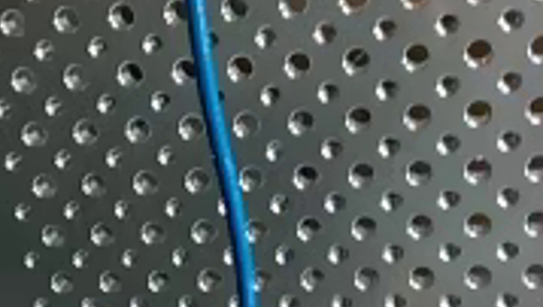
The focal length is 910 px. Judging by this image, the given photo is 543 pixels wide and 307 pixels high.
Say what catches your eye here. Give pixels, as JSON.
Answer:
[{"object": "cable", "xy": [216, 135]}]

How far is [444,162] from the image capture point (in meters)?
0.319

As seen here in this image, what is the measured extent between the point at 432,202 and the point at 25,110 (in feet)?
0.494

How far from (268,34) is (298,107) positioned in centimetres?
2.7

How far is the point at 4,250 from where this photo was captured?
354 millimetres

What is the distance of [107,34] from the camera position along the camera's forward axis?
1.059ft

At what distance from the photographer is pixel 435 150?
0.318m

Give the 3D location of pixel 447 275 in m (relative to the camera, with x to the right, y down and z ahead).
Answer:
(0.064, 0.044, 0.330)

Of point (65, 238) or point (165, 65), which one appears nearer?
point (165, 65)

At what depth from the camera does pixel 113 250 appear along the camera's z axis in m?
0.347

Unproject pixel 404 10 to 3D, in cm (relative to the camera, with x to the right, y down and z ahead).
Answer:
(4.4, -4.6, 30.6)

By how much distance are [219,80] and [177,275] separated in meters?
0.077

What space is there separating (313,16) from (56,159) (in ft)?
0.358

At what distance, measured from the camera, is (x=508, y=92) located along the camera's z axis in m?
0.309

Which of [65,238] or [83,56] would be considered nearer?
[83,56]

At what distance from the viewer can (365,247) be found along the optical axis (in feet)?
1.088

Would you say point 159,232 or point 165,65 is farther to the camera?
point 159,232

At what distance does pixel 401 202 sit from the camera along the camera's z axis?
1.067 feet
